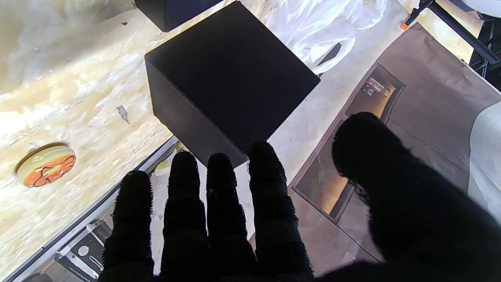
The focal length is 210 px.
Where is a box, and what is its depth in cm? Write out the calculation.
Pixel: (231, 78)
Edges: (175, 36), (273, 133)
Span in the image = sqrt((273 - 175)**2 + (133 - 36)**2) = 138 px
Physical span ~ 14.2 cm
Depth = focal length * physical span / span in the image = 210 * 14.2 / 138 = 21.6 cm
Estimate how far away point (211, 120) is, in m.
0.21
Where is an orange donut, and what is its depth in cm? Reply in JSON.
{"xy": [46, 170], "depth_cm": 19.9}
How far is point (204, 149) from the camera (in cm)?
28.1
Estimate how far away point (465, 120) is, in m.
0.81
